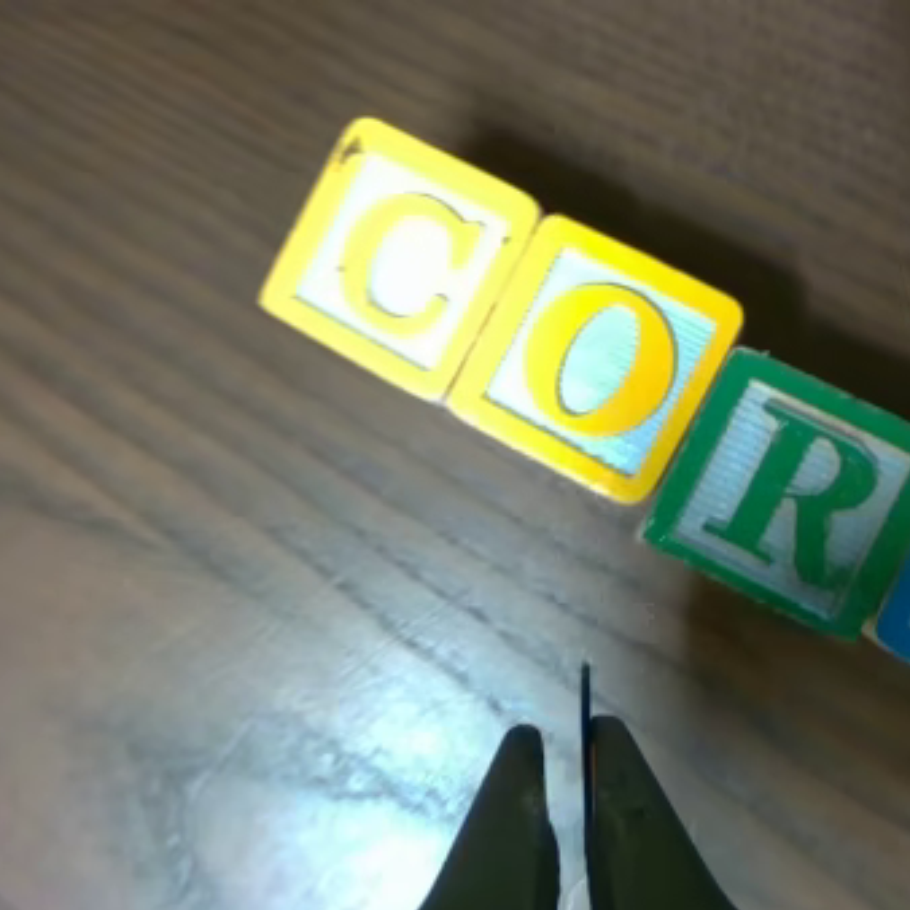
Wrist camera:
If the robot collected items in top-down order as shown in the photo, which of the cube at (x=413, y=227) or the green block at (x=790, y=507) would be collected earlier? the cube
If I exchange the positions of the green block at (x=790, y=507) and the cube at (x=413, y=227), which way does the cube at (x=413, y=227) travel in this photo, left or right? right
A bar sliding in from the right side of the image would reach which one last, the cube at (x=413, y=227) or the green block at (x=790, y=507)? the cube
